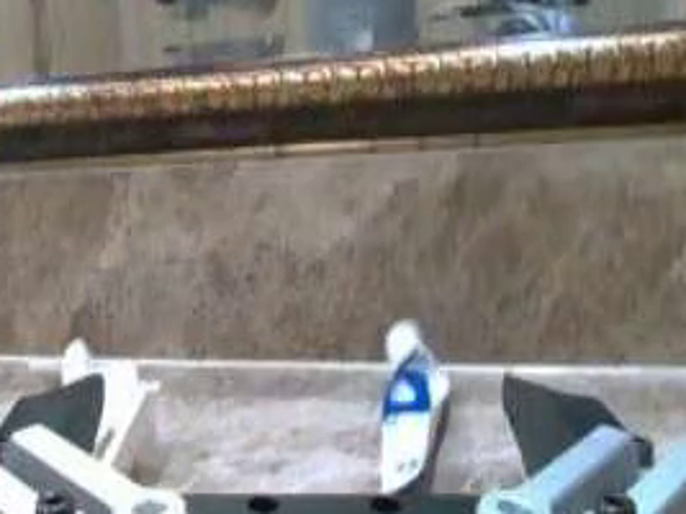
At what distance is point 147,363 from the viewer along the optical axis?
686 mm

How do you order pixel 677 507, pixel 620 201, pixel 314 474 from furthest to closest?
pixel 620 201
pixel 314 474
pixel 677 507

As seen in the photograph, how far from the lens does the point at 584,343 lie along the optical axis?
0.619 m

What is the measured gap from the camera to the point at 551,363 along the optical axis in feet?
2.049

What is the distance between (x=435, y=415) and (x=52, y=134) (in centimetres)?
34.6

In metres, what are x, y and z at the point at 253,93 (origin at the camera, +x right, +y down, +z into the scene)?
(-0.068, -0.091, 0.615)

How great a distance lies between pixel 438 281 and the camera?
63.0 centimetres

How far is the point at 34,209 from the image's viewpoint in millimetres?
685

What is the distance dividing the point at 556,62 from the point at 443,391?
0.597 feet

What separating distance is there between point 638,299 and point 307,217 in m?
0.237

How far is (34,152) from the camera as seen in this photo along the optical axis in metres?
0.675

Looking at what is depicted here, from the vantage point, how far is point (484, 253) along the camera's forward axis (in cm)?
62.0

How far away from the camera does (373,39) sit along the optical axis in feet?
4.760

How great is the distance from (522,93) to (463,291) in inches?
4.61

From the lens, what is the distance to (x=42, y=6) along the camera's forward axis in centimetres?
278.8

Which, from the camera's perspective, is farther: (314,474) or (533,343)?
(533,343)

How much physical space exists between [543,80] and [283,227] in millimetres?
207

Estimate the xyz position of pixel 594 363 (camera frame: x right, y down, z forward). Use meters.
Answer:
(0.176, 0.055, 0.621)

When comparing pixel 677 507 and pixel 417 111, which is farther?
pixel 417 111

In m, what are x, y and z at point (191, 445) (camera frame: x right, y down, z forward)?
(-0.104, 0.095, 0.574)

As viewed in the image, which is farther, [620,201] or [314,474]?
[620,201]

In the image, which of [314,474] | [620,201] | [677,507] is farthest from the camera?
[620,201]

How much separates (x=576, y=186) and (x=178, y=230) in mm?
300
